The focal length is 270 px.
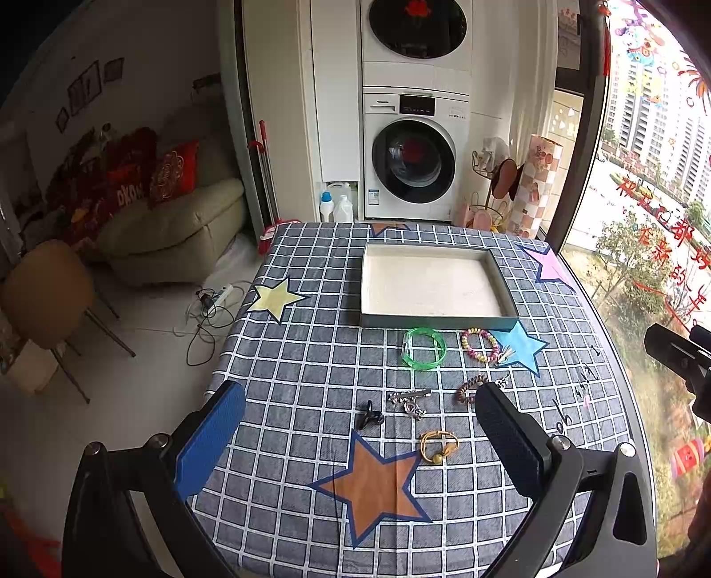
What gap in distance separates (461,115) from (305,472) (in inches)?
65.32

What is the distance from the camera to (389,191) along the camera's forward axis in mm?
1572

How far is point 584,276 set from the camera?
3.590 feet

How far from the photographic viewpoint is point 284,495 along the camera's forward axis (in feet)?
0.927

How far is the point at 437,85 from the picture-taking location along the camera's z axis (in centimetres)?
106.4

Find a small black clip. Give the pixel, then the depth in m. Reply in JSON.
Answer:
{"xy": [370, 415], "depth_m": 0.356}

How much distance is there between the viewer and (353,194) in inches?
64.50

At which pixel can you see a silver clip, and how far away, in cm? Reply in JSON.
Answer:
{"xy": [410, 395], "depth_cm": 37.4}

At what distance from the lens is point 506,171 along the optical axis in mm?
1139

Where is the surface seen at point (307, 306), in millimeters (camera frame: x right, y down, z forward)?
(-95, 5, 509)

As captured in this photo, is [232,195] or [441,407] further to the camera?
[232,195]

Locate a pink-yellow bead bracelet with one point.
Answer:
(480, 346)

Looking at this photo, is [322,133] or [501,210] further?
[501,210]

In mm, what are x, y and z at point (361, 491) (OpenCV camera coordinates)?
(3, 236, 288)

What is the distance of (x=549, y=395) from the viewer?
35.8 cm

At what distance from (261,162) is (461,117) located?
3.595 ft

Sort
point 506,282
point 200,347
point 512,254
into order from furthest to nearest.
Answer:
point 200,347, point 512,254, point 506,282

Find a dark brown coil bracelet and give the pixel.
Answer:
(469, 388)

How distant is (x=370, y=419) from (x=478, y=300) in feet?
1.018

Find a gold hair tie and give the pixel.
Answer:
(439, 446)

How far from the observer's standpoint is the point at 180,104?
118.2cm

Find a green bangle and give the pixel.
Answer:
(423, 348)

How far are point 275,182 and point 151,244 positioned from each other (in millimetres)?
706
